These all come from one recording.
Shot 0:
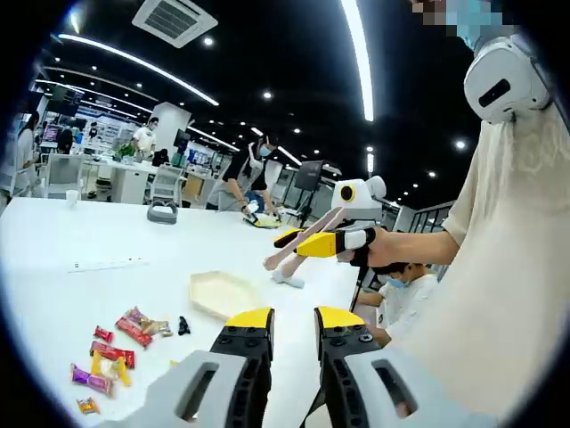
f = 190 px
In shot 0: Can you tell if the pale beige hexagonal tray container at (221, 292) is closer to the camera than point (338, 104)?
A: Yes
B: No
A
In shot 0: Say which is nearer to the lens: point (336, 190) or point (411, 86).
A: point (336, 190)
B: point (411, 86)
A
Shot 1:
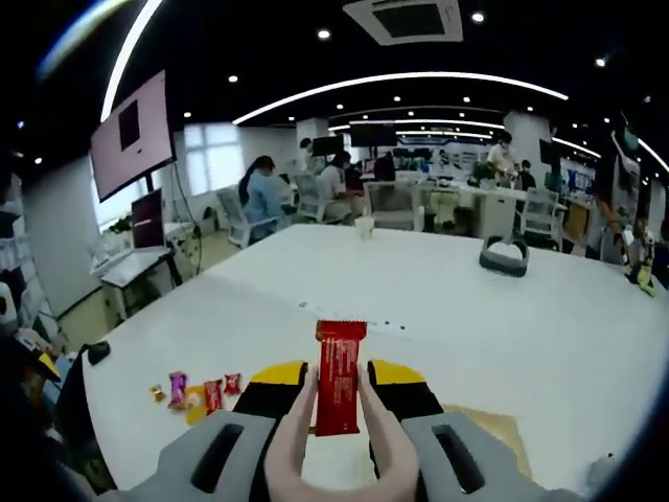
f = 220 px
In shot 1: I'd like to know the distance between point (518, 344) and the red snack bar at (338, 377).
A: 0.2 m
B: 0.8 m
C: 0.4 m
C
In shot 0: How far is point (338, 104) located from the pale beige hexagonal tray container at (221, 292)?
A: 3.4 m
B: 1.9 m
A
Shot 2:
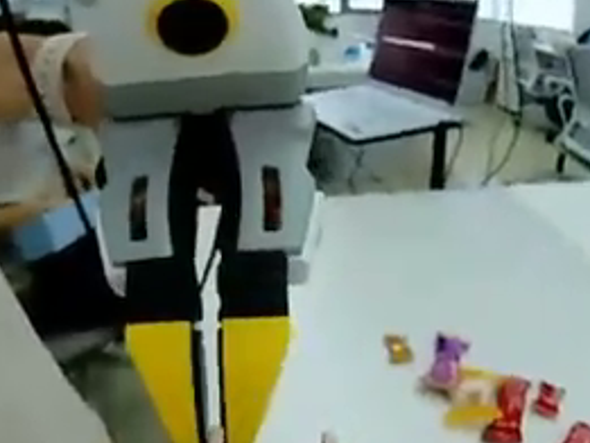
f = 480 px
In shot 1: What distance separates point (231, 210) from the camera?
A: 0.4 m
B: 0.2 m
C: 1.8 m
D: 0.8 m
C
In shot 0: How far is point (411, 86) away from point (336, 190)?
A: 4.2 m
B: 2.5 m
B
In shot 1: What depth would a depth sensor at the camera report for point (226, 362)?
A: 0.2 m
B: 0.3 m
B
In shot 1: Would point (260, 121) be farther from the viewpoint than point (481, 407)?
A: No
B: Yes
B
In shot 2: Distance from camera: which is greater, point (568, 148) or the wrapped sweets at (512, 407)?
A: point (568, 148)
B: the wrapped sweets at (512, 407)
A
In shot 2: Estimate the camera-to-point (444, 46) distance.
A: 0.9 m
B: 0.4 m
A
